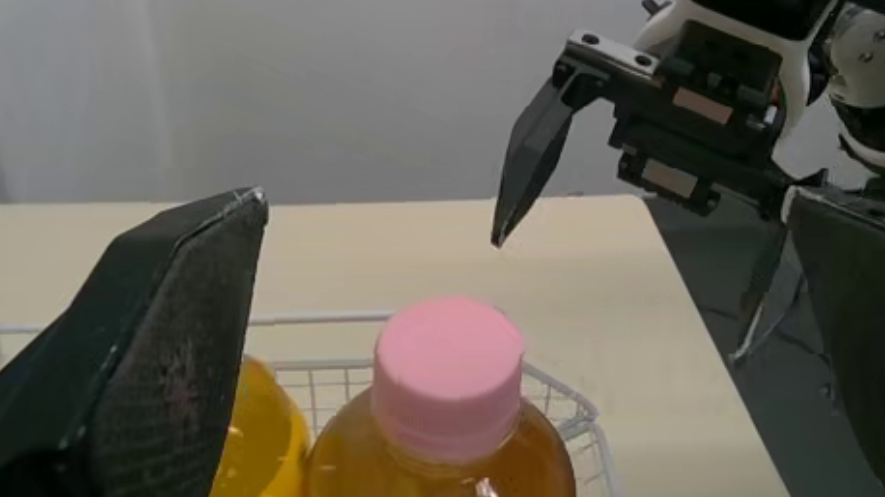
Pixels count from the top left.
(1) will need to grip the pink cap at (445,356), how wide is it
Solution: Approximately 3 centimeters
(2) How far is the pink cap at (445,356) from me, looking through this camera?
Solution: Approximately 16 centimeters
